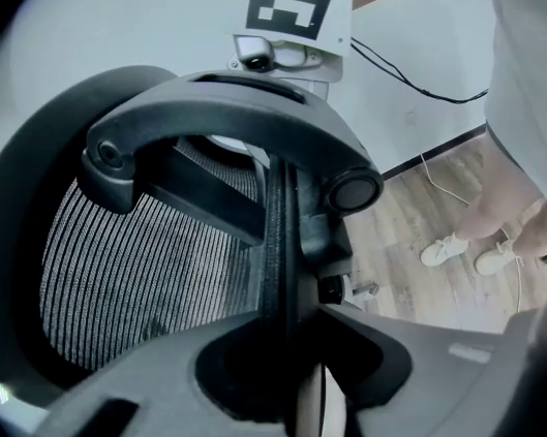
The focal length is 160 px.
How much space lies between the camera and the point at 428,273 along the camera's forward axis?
0.56m

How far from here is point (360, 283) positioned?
2.734ft

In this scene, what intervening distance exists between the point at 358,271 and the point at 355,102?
3.177 ft

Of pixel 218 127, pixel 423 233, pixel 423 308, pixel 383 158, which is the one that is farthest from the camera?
pixel 383 158

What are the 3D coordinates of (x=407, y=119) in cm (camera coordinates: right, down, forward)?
(68.4, -55.2, 58.1)

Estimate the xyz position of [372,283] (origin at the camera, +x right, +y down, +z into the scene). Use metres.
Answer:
(0.594, 0.388, 0.774)

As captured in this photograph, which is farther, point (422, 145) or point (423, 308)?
point (422, 145)

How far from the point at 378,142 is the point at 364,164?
987 millimetres

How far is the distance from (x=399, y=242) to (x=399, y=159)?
0.54 meters

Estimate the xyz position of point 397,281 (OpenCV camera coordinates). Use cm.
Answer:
(69.0, 34.6, 66.8)

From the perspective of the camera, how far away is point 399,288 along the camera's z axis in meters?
0.64

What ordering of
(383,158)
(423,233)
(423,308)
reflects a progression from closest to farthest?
(423,308)
(423,233)
(383,158)

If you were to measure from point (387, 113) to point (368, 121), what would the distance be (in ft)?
0.35

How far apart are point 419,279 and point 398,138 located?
2.642ft

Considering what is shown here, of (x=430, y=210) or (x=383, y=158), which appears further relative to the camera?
(x=383, y=158)

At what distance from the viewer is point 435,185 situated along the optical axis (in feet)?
2.17

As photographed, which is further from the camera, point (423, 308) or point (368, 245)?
point (368, 245)

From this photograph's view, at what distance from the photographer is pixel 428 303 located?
49.3cm

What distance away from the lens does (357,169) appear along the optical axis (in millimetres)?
62

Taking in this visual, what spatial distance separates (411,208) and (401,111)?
0.57 m

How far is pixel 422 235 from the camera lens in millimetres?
651

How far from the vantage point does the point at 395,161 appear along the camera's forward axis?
81.3 cm

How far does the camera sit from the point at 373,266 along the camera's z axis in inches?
32.08
